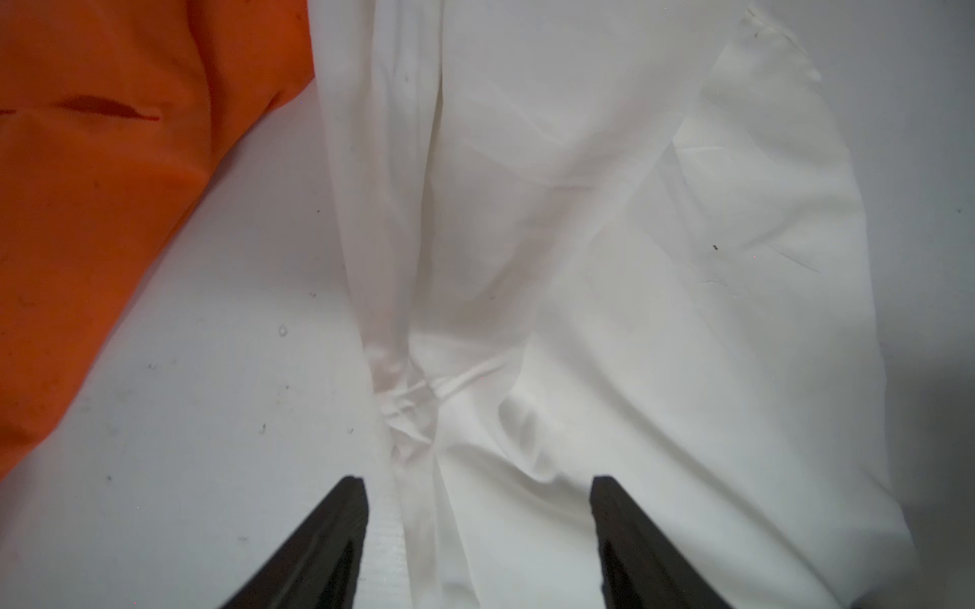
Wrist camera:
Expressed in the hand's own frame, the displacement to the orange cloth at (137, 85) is 14 centimeters left, 10 centimeters up and 9 centimeters forward.
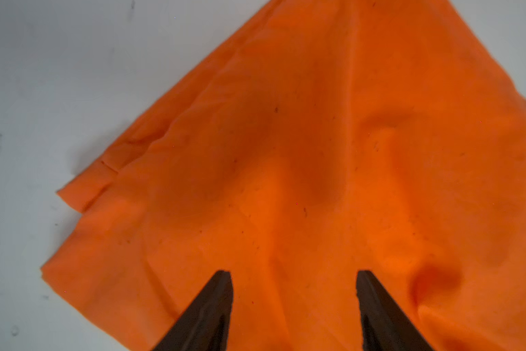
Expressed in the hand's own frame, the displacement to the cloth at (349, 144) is 4 centimeters right, 2 centimeters up and 9 centimeters forward.
